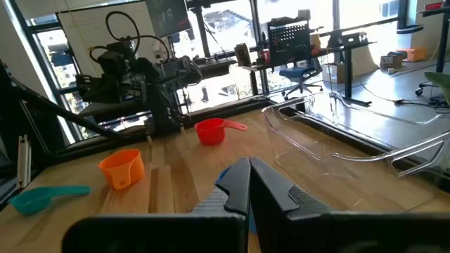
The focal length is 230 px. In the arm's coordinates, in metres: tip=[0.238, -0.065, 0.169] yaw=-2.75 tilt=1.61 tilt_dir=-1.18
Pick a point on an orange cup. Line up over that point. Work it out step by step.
Orange cup: at (121, 166)
Going straight down, the gripper lands: below the picture
Offset right in the picture ≈ -0.255 m
Offset up in the picture ≈ 0.309 m
Picture right, in the arm's axes = (cos(yaw), sin(yaw)) = (cos(-2.75), sin(-2.75)) = (-0.924, -0.382)
Picture up, in the arm's axes = (-sin(yaw), cos(yaw)) = (0.382, -0.924)
Move = offset right * picture right + offset up * picture up = -0.255 * (-0.924, -0.382) + 0.309 * (0.382, -0.924) = (0.354, -0.188) m
Target = tip + move = (0.238, -0.065) + (0.354, -0.188) = (0.592, -0.253) m
Distance to move = sqrt(0.354^2 + (-0.188)^2) = 0.401 m
Already lined up (within 0.02 m)? 0.401 >= 0.02, so no
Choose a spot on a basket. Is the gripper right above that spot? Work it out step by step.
Basket: at (387, 181)
Going straight down, the gripper lands: below the picture
Offset right in the picture ≈ 0.205 m
Offset up in the picture ≈ 0.209 m
Picture right, in the arm's axes = (cos(yaw), sin(yaw)) = (cos(-2.75), sin(-2.75)) = (-0.924, -0.382)
Picture up, in the arm's axes = (-sin(yaw), cos(yaw)) = (0.382, -0.924)
Move = offset right * picture right + offset up * picture up = 0.205 * (-0.924, -0.382) + 0.209 * (0.382, -0.924) = (-0.110, -0.271) m
Target = tip + move = (0.238, -0.065) + (-0.110, -0.271) = (0.128, -0.336) m
Distance to move = sqrt((-0.110)^2 + (-0.271)^2) = 0.292 m
Lined up (within 0.02 m)? 0.292 >= 0.02, so no
